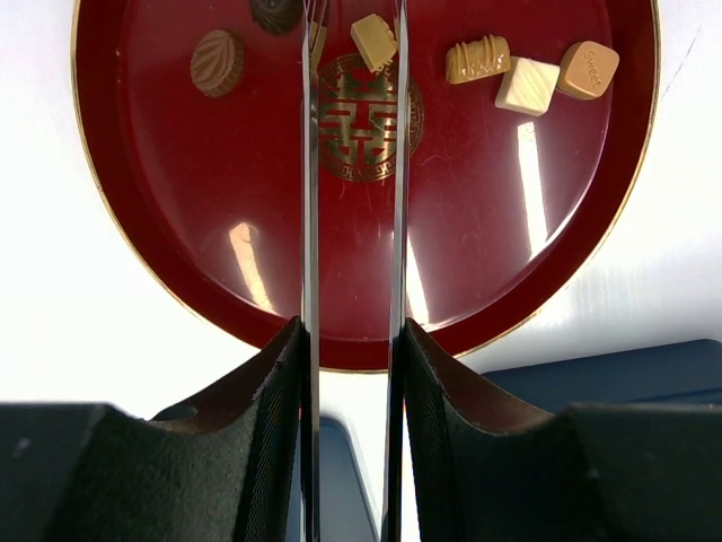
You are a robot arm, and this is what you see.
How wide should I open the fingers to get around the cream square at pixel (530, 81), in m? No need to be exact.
approximately 0.03 m
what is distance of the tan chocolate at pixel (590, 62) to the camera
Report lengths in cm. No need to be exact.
approximately 23 cm
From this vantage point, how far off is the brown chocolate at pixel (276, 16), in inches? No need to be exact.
approximately 9 in
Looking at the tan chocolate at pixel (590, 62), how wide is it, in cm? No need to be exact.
approximately 3 cm
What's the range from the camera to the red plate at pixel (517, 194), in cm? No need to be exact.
approximately 26 cm
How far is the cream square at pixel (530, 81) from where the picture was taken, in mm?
approximately 227 mm
